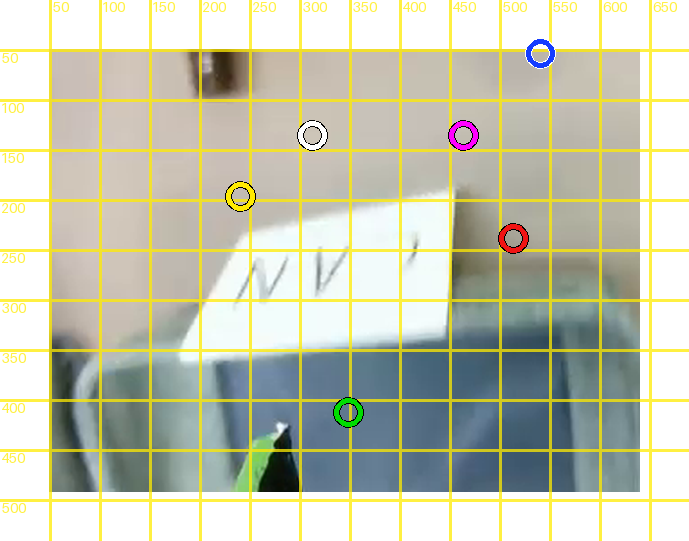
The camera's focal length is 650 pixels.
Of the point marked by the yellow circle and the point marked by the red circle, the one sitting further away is the point marked by the yellow circle.
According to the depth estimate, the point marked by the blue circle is 13.3 inches from the camera.
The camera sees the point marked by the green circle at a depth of 15.9 inches.
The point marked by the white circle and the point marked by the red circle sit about 5.3 inches from each other.
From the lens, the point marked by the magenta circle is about 14.0 inches away.
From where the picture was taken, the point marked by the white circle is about 15.3 inches away.
